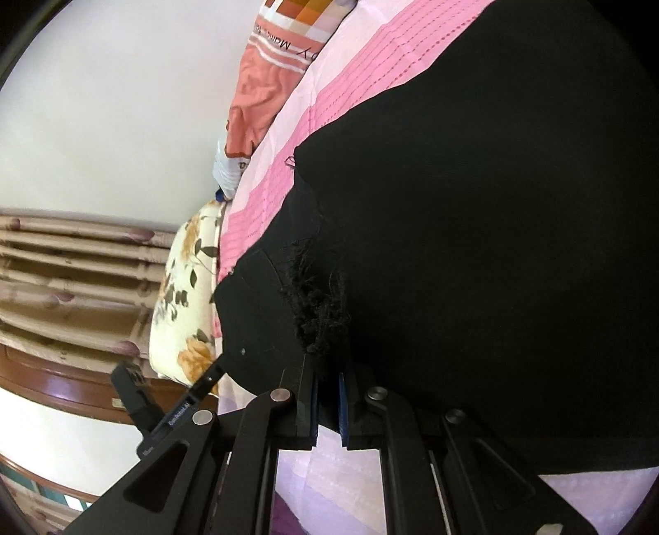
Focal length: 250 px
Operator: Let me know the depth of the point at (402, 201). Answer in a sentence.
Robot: Measured from the camera, the point at (402, 201) is 0.122 m away.
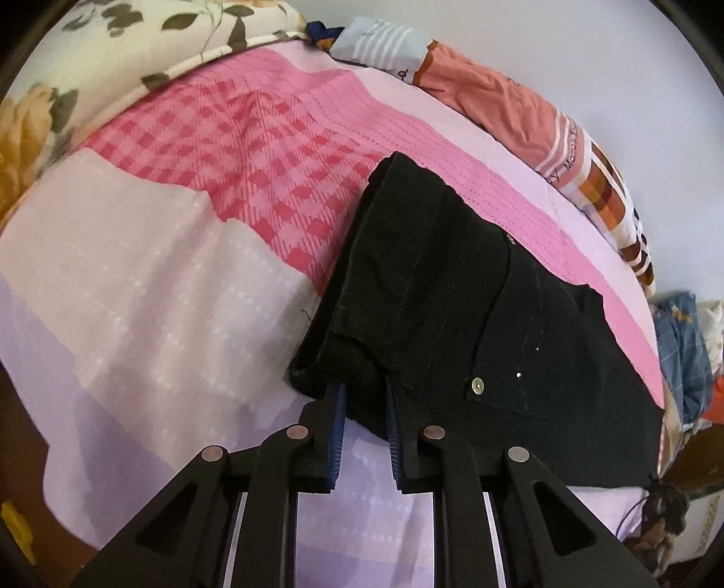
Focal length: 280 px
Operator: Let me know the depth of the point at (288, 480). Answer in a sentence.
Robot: Measured from the camera, the point at (288, 480) is 0.057 m away.
